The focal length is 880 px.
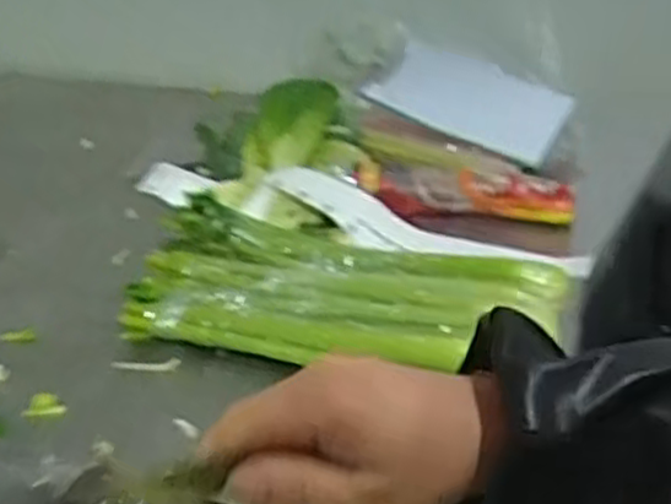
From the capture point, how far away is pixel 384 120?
131.7 cm

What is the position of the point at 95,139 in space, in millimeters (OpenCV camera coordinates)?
(-375, -176, 1366)

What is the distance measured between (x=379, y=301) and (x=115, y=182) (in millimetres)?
576

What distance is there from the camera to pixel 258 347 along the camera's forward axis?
869mm

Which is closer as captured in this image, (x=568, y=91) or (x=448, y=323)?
(x=448, y=323)

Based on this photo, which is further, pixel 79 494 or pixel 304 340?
pixel 304 340

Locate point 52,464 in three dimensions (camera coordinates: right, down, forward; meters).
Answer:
(-0.163, 0.122, 0.504)

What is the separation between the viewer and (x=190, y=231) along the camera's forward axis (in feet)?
3.349

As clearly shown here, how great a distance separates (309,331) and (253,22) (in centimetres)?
73.1

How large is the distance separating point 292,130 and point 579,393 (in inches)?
36.87

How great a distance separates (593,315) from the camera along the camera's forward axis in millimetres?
1184

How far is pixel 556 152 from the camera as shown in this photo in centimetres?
139.4

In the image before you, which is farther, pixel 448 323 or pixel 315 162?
pixel 315 162

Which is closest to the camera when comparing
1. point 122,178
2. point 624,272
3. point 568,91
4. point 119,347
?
point 119,347

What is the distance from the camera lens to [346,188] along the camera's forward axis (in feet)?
3.696

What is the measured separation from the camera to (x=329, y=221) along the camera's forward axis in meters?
1.122

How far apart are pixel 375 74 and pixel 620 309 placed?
603mm

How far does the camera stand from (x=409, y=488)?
33.7 cm

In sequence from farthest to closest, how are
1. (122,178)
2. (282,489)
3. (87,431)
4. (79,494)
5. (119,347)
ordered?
(122,178) → (119,347) → (87,431) → (79,494) → (282,489)

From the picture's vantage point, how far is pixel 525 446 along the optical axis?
1.112ft

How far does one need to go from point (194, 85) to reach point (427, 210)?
0.686 m

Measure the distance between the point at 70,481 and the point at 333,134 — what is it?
81.3 cm

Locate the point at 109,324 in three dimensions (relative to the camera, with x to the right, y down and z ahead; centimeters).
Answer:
(-24.6, 7.9, 95.8)
